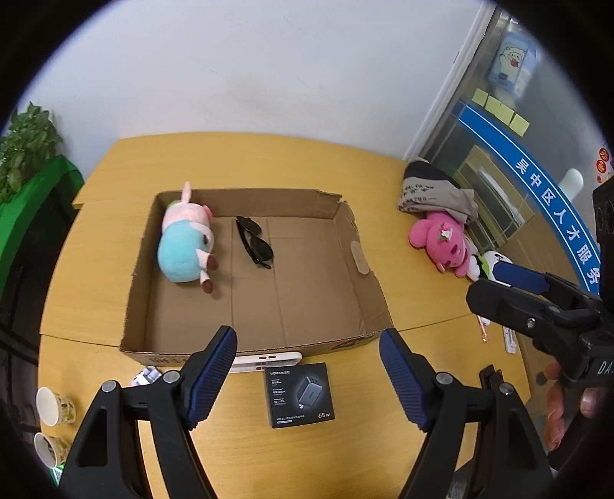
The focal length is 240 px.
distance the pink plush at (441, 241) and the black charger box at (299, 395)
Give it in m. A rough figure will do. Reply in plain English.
Between the pink plush at (441, 241) and the black charger box at (299, 395), the distance is 0.54 m.
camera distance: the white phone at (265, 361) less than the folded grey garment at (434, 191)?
Yes.
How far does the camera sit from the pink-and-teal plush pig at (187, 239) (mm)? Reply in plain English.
Measured from the camera, the pink-and-teal plush pig at (187, 239) is 359 mm away.
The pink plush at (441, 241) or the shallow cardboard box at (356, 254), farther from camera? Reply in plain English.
Between the pink plush at (441, 241) and the shallow cardboard box at (356, 254), the object deeper in the scene is the pink plush.
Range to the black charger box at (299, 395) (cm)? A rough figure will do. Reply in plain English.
In this image, the depth of the black charger box at (299, 395) is roughly 32 cm.
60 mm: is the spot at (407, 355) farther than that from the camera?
Yes.
